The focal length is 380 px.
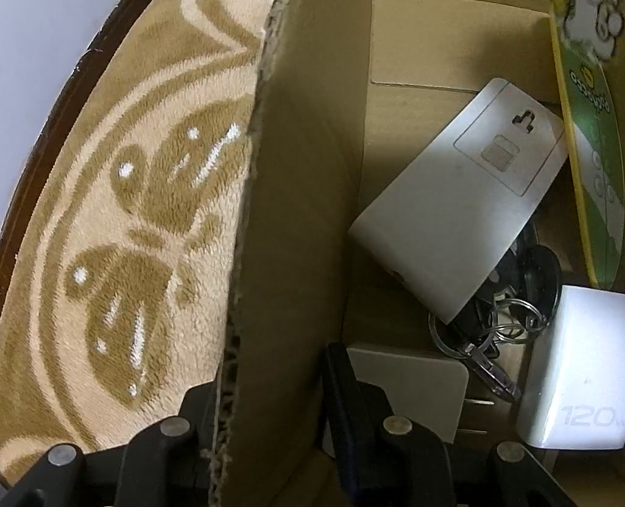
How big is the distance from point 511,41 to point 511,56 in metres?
0.012

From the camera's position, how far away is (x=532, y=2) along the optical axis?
0.152 m

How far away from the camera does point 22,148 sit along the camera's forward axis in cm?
74.4

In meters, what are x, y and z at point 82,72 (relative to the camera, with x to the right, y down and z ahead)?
(-0.624, -0.510, 0.810)

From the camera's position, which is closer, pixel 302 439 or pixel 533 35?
pixel 302 439

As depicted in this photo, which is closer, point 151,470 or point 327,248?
point 151,470

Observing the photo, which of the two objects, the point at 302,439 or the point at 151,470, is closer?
the point at 151,470

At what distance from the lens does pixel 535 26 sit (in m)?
0.156

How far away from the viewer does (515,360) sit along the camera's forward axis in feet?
0.444

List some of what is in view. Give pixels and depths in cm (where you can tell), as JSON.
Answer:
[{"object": "grey block", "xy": [409, 384], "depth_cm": 12.7}, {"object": "cartoon charm", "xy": [592, 6]}]

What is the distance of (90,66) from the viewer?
82.3 cm

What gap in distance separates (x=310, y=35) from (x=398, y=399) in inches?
4.72

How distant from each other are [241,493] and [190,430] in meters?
0.019

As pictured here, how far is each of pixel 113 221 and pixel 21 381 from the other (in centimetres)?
15.2

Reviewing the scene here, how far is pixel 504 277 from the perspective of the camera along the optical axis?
5.28 inches

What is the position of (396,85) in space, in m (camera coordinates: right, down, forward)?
(0.042, -0.082, 0.169)

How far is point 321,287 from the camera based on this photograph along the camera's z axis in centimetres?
11.6

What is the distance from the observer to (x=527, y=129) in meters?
0.134
